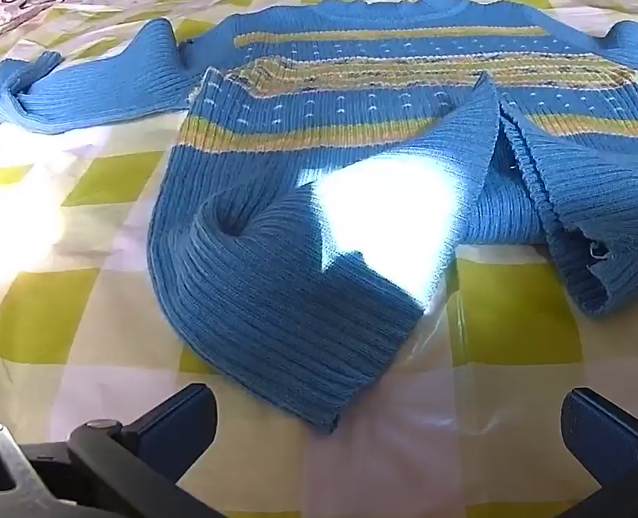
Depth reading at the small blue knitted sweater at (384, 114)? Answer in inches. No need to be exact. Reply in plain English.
The camera depth at the small blue knitted sweater at (384, 114) is 13 inches.

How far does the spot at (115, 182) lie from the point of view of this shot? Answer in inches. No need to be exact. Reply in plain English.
The spot at (115, 182) sits 13 inches from the camera.

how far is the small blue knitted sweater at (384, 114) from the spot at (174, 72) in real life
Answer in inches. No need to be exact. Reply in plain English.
The 3D distance between the spot at (174, 72) and the small blue knitted sweater at (384, 114) comes to 7 inches.

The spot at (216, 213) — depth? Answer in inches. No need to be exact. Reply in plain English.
The distance between the lens and the spot at (216, 213) is 9 inches.

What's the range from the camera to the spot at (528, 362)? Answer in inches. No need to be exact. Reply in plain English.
The photo places the spot at (528, 362) at a depth of 8 inches.

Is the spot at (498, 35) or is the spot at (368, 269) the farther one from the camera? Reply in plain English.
Looking at the spot at (498, 35) and the spot at (368, 269), the one further back is the spot at (498, 35).

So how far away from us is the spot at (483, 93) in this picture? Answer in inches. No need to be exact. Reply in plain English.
From the lens, the spot at (483, 93) is about 10 inches away.

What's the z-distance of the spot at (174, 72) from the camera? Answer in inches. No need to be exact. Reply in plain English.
In camera coordinates, the spot at (174, 72) has a depth of 15 inches.

